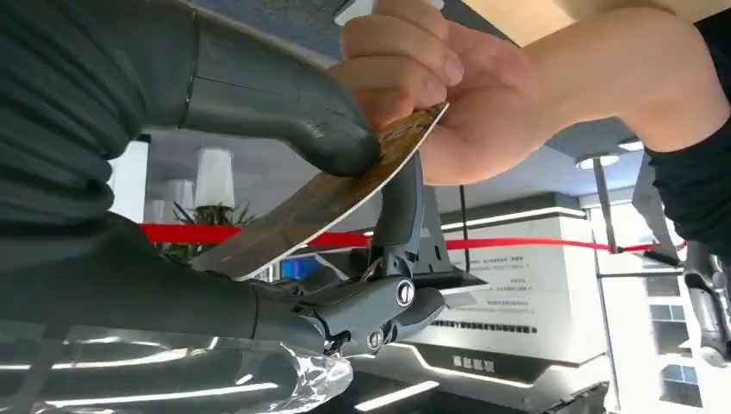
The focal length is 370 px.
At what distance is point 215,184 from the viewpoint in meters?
2.691

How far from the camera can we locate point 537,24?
1.277 ft

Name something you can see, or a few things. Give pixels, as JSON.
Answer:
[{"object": "card", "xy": [327, 195]}]
